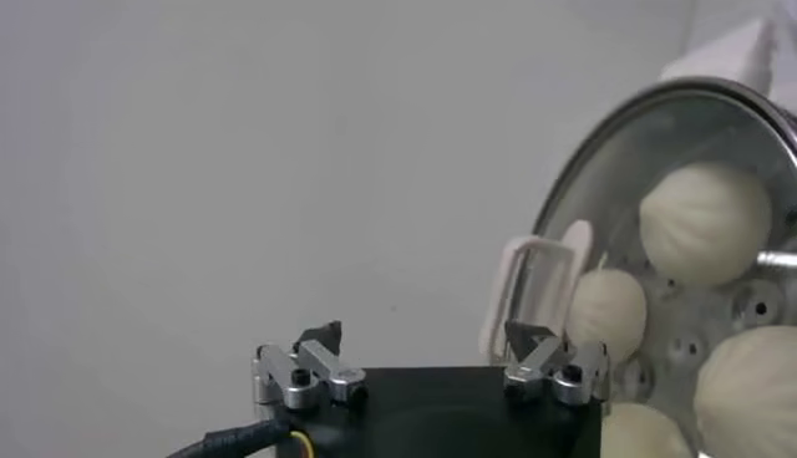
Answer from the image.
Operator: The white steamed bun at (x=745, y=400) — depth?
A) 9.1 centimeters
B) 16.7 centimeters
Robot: B
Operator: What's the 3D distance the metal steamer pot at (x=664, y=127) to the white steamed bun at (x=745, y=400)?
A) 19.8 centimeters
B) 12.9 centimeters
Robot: A
